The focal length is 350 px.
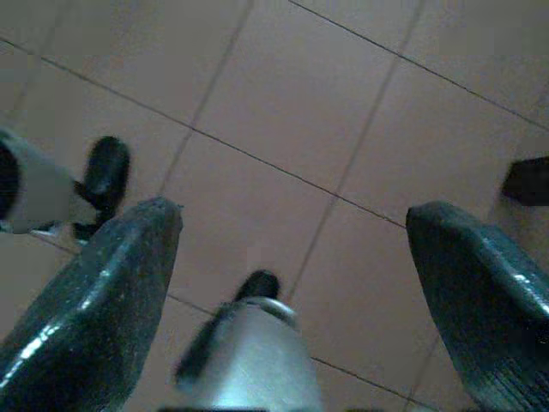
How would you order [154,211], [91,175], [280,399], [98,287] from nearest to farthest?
1. [98,287]
2. [154,211]
3. [280,399]
4. [91,175]

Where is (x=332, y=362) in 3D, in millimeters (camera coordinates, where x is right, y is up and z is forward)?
(107, -295, 638)

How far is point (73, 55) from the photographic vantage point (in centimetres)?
63.0

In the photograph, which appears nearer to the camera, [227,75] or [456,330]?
[456,330]

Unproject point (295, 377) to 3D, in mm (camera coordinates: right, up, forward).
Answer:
(11, -91, 180)

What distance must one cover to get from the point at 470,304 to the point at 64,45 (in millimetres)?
765

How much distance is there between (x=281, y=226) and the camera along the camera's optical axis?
2.095 ft

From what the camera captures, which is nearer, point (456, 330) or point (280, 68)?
point (456, 330)

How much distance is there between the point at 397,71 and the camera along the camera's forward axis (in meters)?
0.647

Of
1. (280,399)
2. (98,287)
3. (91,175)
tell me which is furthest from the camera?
(91,175)

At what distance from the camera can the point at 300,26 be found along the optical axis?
64.1cm

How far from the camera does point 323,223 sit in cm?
64.2

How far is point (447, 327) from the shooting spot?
3.12 inches

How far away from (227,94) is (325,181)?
23.9cm

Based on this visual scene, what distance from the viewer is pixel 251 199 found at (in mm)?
637

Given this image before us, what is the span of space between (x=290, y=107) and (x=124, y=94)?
0.300 meters

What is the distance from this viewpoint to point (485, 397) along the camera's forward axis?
0.222 feet

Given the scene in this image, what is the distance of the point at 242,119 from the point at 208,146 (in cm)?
7.9

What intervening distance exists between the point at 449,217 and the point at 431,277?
0.052 feet

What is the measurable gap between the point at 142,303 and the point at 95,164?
0.618 m

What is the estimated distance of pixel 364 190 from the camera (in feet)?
2.116

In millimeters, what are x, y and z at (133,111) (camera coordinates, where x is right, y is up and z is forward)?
(-254, 164, 628)

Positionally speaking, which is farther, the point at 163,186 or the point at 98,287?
the point at 163,186
